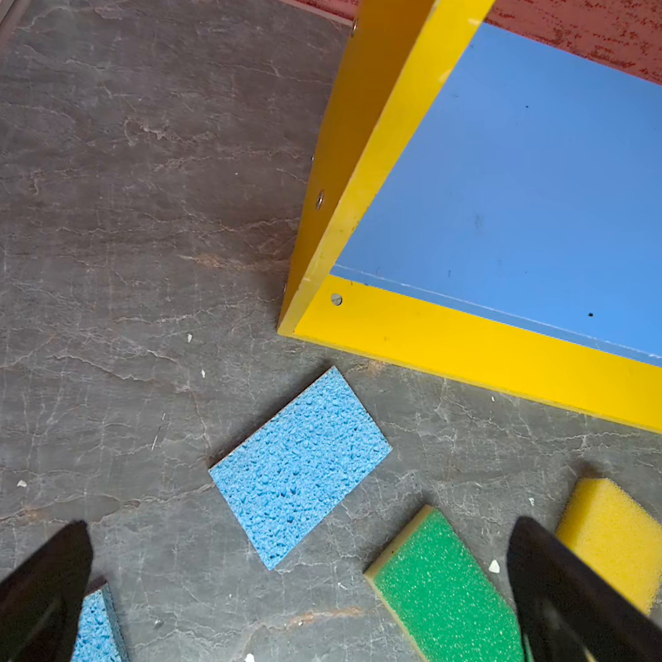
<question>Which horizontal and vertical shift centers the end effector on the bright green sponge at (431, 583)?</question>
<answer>right by 9.3 centimetres; down by 21.1 centimetres</answer>
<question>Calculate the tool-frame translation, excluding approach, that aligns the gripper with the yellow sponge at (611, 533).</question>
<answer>right by 24.1 centimetres; down by 20.8 centimetres</answer>
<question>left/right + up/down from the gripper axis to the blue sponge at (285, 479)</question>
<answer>left by 1.0 centimetres; down by 15.8 centimetres</answer>
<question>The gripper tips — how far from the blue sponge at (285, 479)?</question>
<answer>22.4 centimetres</answer>
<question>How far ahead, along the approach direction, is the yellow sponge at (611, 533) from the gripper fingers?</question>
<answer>15.3 centimetres</answer>
